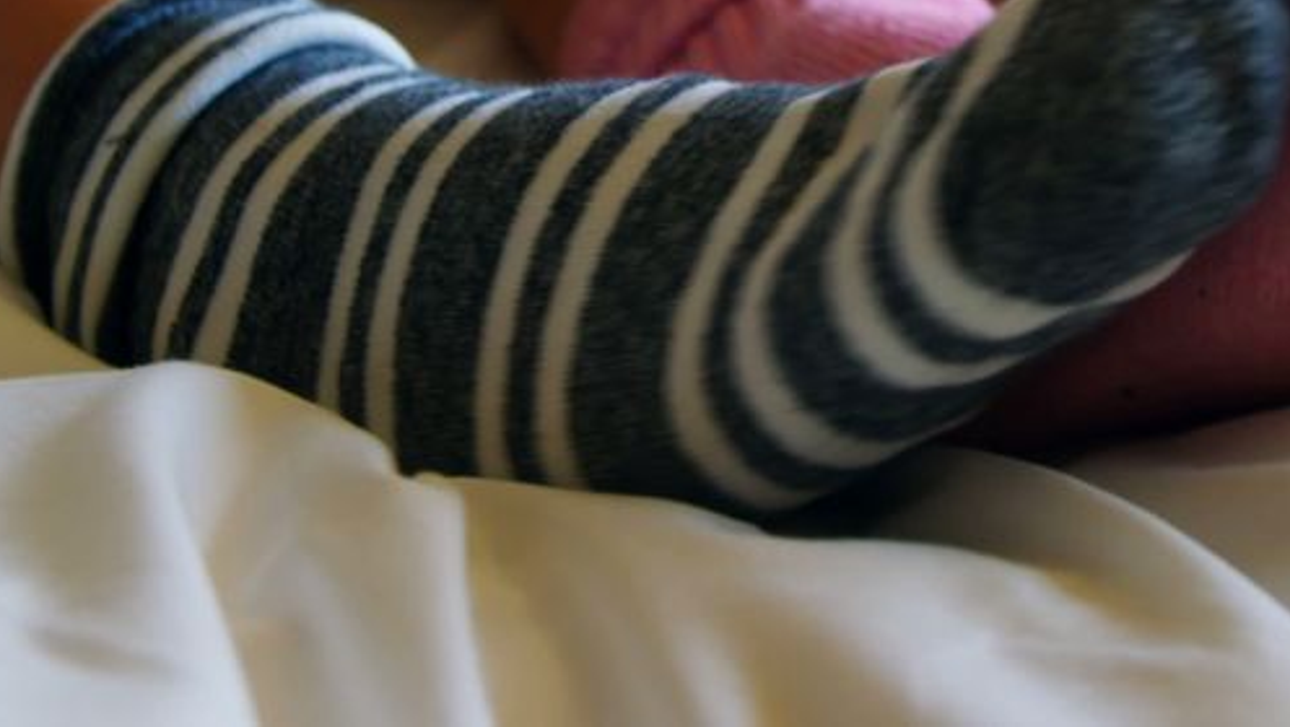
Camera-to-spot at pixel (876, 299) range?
532 mm.
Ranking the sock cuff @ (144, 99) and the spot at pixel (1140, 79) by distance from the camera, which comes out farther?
The sock cuff @ (144, 99).
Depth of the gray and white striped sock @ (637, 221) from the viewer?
561 mm.
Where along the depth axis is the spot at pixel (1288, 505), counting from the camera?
550 mm.
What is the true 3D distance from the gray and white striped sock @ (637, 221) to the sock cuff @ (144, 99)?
114 mm.
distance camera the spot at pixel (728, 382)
546 mm.
